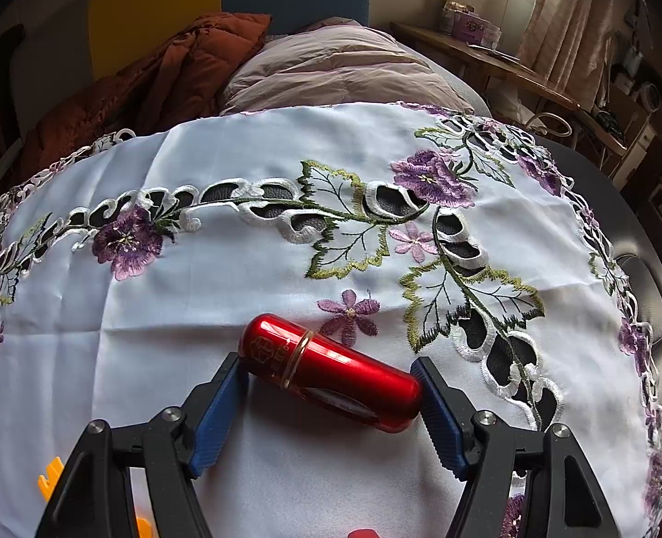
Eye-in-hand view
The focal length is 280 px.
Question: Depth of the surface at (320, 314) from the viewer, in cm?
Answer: roughly 12.5cm

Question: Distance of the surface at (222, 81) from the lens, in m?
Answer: roughly 0.340m

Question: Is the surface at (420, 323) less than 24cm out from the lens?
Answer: yes

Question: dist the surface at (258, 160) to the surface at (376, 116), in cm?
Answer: roughly 11.8cm

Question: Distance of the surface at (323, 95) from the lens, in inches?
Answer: roughly 11.7in

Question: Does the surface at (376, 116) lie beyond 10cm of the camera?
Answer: yes

